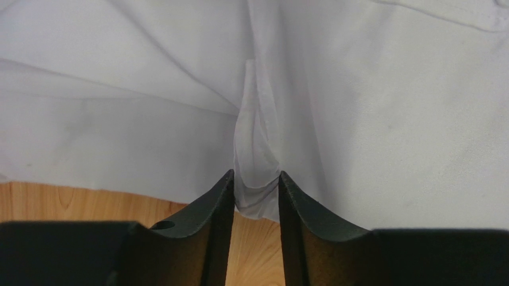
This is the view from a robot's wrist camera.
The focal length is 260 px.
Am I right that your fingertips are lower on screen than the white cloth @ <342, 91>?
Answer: Yes.
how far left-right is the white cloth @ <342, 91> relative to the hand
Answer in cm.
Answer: 4.4 centimetres to the right.
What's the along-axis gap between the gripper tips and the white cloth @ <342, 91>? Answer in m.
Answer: 0.025 metres.
